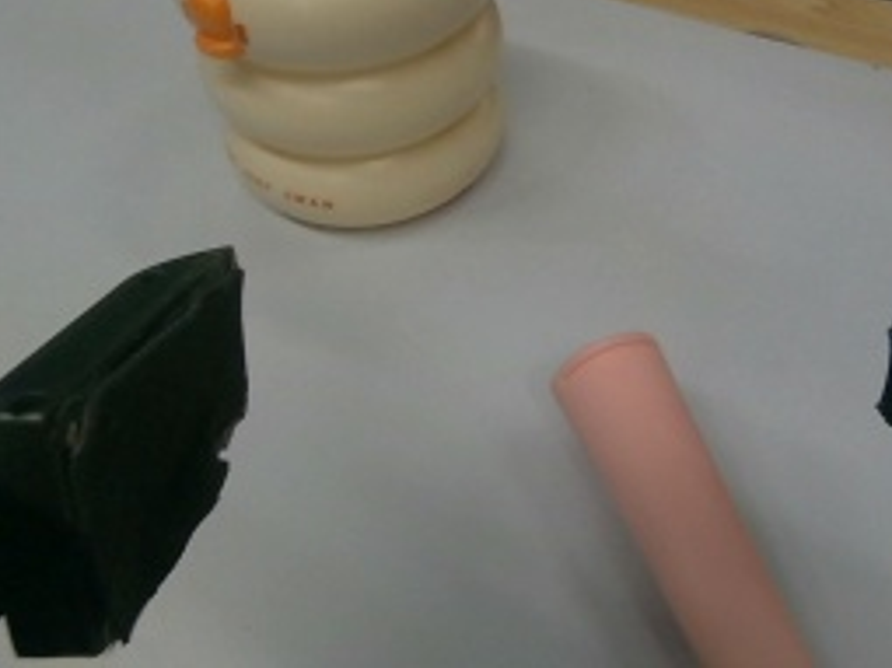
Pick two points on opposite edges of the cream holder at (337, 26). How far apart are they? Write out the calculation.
Real span ≈ 9.3 cm
Opposite edges: (194, 36), (498, 36)
Span in pixels = 498 - 194 = 304 px
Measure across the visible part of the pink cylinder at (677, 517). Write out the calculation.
Real span ≈ 2.4 cm
Opposite edges: (636, 539), (729, 491)
Span in pixels = √((729 - 636)² + (539 - 491)²) = 105 px
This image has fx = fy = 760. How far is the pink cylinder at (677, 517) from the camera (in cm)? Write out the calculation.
Distance = focal length · real span / span in pixels = 760 · 2.4 / 105 = 17.4 cm
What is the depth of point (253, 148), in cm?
25.3
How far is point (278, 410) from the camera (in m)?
0.223
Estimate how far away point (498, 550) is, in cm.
19.4
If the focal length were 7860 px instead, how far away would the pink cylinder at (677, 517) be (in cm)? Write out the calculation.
Distance = focal length · real span / span in pixels = 7860 · 2.4 / 105 = 179.7 cm
